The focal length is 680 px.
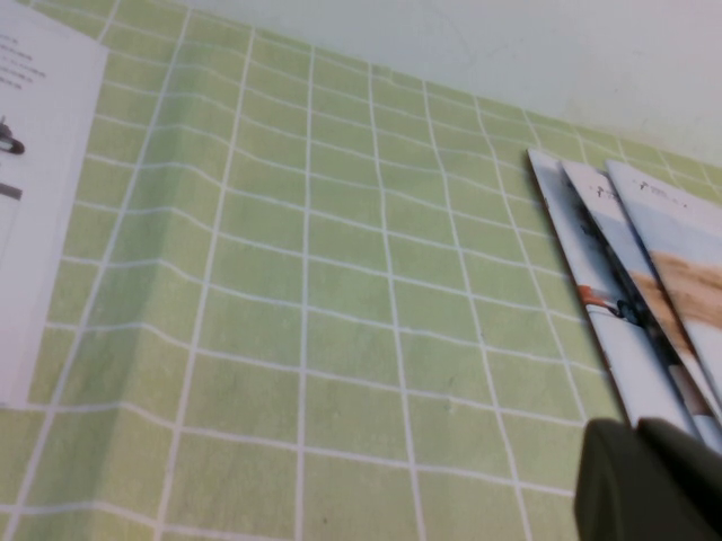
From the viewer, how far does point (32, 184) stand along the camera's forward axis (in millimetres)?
333

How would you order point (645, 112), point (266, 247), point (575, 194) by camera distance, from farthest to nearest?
1. point (645, 112)
2. point (575, 194)
3. point (266, 247)

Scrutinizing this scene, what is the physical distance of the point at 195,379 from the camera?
285 millimetres

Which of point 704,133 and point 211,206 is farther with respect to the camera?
point 704,133

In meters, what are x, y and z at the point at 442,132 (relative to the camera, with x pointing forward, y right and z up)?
(0.546, 0.066, 0.122)

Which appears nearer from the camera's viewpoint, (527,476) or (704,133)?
(527,476)

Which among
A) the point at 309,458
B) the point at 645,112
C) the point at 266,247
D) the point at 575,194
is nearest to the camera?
the point at 309,458

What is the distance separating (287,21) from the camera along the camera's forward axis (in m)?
0.556

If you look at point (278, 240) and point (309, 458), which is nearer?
point (309, 458)

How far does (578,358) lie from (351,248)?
0.143 metres

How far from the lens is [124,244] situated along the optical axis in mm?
327

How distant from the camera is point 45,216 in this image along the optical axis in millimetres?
323

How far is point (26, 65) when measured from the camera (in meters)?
0.396

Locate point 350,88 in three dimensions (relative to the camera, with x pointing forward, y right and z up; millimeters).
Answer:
(543, -7, 156)

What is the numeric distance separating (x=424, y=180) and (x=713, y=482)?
40.0cm

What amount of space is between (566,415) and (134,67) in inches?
13.54

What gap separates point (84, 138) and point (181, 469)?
21.3 cm

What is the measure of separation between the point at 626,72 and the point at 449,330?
38.0 cm

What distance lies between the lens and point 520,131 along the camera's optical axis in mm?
597

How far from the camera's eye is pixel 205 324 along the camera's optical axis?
31.0 cm

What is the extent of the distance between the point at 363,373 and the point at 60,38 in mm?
297

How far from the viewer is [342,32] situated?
0.567 metres

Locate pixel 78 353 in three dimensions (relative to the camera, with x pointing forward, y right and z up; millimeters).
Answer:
(274, -112, -27)
